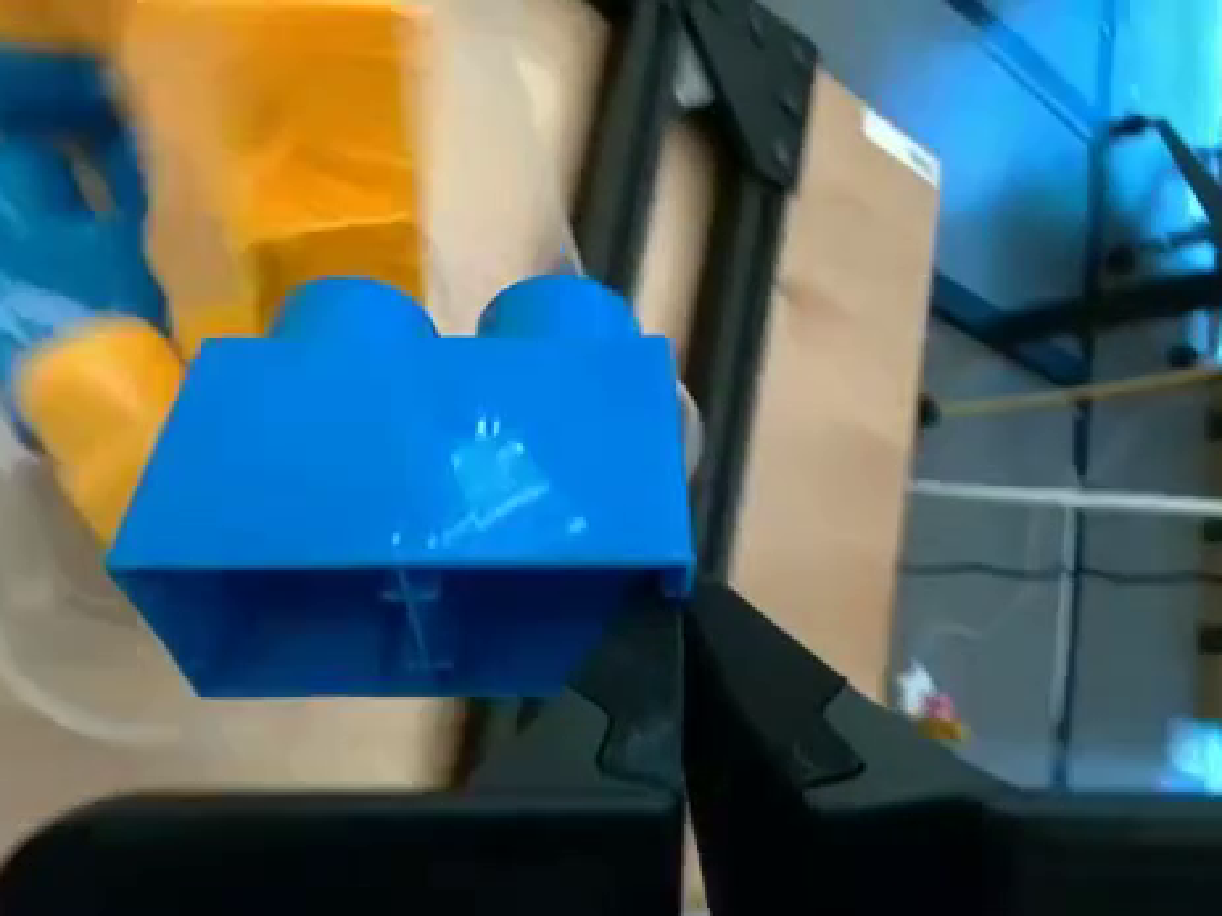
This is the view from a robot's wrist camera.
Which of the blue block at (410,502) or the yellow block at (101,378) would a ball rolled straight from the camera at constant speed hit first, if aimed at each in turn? the blue block
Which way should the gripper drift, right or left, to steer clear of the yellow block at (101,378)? right
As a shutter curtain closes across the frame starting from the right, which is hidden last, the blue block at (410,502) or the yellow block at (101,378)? the yellow block
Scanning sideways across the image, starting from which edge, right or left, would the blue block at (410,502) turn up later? right
